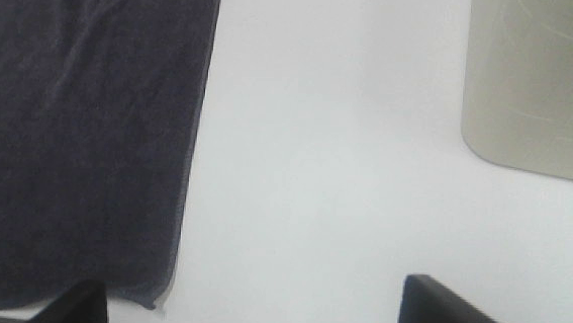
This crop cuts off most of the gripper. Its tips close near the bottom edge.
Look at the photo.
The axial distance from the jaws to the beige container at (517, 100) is twenty-one centimetres.
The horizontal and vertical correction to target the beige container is seventeen centimetres right and one centimetre up.
